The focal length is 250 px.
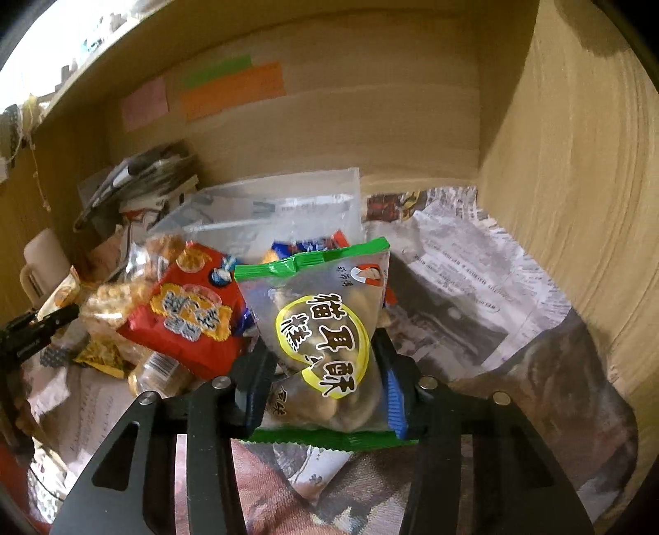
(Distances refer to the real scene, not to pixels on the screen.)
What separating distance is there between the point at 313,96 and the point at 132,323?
38.6 cm

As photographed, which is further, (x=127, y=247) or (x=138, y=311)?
(x=127, y=247)

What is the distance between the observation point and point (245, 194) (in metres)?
0.42

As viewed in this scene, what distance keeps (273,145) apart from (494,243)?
37.7 cm

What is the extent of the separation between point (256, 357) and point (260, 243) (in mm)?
171

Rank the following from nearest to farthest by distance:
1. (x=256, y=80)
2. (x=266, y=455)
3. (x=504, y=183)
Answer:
(x=266, y=455), (x=504, y=183), (x=256, y=80)

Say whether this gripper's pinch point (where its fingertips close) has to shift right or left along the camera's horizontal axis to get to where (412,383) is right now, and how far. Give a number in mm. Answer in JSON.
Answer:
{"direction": "right", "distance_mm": 29}

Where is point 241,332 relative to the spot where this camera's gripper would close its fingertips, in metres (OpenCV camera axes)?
(-0.057, 0.004, 0.038)

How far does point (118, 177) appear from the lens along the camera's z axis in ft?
0.95

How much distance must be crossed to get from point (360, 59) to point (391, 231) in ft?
0.90

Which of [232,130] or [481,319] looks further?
[232,130]

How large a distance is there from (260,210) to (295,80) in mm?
238

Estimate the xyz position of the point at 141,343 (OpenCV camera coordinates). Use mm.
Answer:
(-123, 48, 137)

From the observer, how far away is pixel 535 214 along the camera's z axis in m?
0.21

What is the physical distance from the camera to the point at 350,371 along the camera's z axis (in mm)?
84

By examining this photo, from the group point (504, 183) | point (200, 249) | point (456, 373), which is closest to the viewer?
point (456, 373)

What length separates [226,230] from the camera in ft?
0.78

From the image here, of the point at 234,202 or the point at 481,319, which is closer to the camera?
the point at 481,319

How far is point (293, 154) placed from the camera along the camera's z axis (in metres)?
0.40

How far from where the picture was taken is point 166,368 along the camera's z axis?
5.73 inches

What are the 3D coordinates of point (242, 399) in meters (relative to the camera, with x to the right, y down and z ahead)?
(-0.025, 0.039, 0.070)

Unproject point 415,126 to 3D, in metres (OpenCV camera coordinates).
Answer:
(0.148, -0.232, 0.335)

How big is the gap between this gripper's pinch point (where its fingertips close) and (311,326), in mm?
41

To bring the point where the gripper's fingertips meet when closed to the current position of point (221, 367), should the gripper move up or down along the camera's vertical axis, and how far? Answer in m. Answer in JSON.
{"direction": "down", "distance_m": 0.024}

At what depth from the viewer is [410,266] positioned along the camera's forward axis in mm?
265

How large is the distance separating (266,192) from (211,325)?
0.32 m

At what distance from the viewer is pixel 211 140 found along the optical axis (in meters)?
0.39
